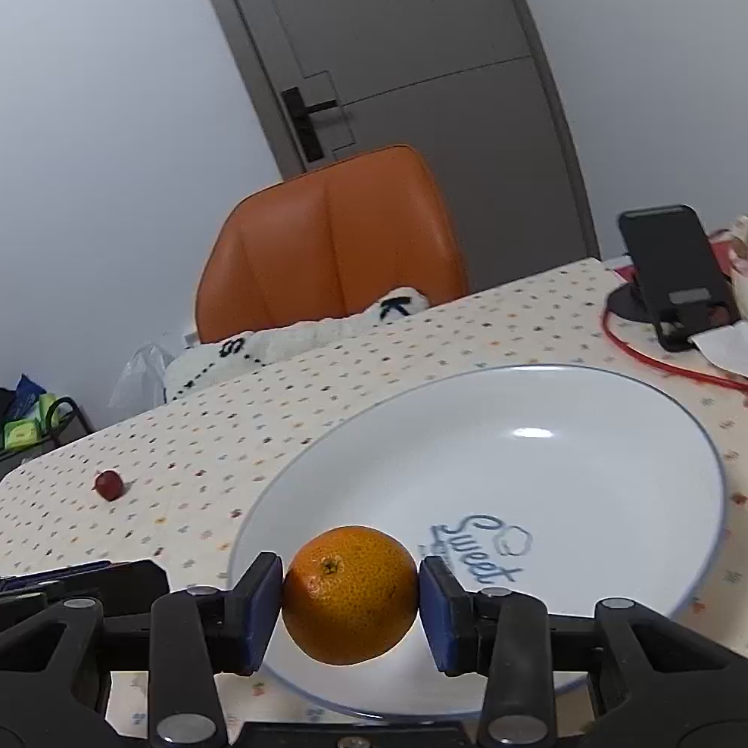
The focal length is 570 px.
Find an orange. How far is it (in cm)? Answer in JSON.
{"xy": [351, 581], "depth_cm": 12.7}
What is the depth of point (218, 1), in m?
1.262
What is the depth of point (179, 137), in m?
1.479
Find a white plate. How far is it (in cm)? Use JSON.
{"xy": [574, 486], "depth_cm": 24.1}
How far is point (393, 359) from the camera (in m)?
0.461
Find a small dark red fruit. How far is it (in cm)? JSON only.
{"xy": [107, 486], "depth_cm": 42.1}
